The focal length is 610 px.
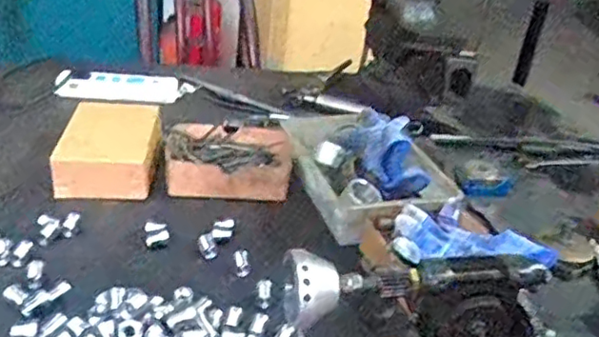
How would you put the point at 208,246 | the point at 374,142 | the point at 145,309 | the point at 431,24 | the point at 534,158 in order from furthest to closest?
1. the point at 431,24
2. the point at 534,158
3. the point at 374,142
4. the point at 208,246
5. the point at 145,309

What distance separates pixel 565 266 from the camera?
2.449 feet

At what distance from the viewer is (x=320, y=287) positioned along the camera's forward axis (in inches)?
16.23

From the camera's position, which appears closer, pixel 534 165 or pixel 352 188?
pixel 352 188

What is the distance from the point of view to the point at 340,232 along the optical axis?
768 mm

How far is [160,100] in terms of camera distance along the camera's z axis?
3.543ft

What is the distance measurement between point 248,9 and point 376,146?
4.254 ft

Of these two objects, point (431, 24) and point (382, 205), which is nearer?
point (382, 205)

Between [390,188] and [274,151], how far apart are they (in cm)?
19.6

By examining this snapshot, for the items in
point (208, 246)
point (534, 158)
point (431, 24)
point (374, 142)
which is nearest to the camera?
point (208, 246)

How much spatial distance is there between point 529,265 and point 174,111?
28.85 inches

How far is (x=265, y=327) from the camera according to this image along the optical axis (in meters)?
0.594

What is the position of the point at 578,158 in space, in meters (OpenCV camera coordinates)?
(0.481, -0.017, 1.060)

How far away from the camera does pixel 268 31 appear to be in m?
2.422

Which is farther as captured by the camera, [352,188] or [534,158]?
[534,158]

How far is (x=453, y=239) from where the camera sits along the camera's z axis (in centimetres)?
73.6

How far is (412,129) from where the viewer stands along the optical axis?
1065 millimetres

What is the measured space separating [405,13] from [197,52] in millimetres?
914

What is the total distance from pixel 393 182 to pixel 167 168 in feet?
0.986

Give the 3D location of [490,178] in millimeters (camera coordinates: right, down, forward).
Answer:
(287, 15, 920)

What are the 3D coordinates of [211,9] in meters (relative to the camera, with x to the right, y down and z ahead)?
(-0.287, -0.522, 1.980)

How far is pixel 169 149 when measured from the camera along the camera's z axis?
0.832 m

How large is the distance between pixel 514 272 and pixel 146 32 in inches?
60.50
